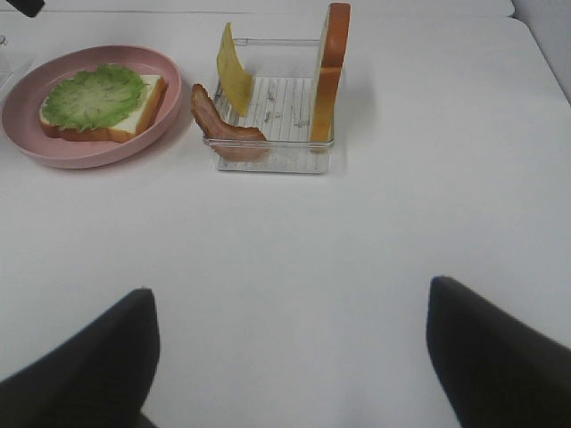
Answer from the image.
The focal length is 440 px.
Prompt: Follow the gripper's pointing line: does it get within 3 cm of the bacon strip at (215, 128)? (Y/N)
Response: N.

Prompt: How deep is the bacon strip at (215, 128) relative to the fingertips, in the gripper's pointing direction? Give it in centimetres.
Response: 34.4 cm.

